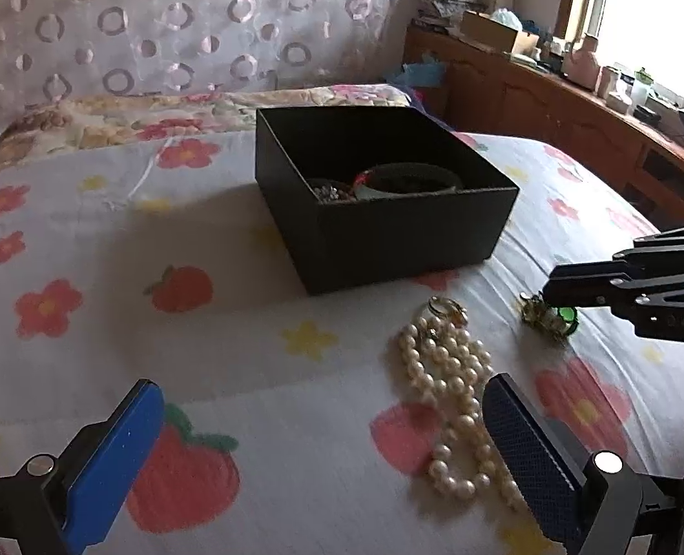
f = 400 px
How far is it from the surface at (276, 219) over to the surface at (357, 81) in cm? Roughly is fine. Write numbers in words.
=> Two hundred nine centimetres
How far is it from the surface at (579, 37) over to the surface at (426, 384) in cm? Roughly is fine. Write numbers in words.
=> Two hundred fourteen centimetres
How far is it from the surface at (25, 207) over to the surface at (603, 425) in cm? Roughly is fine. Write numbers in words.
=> Forty centimetres
